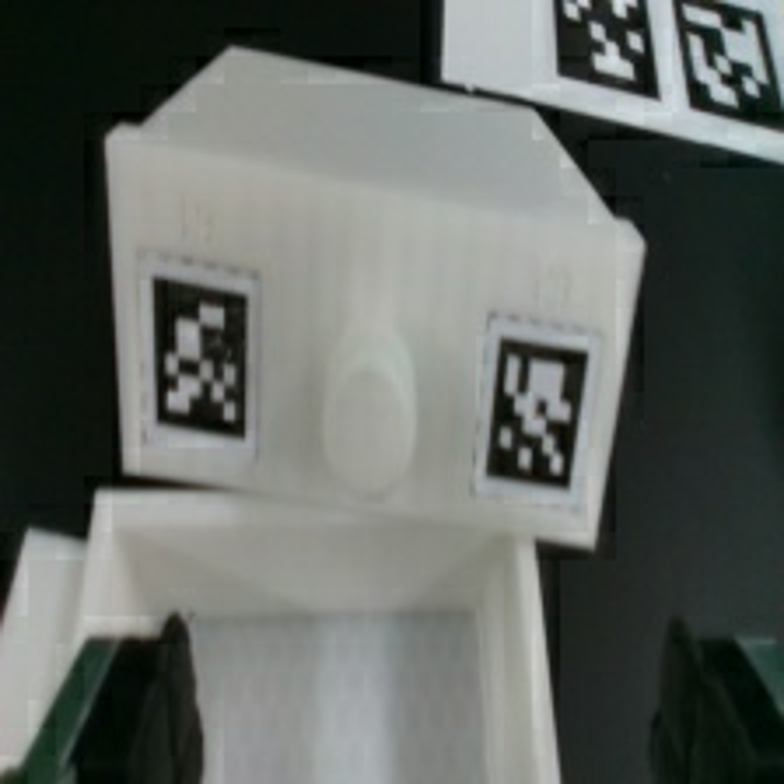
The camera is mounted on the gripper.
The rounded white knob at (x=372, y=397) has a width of 17 millimeters.
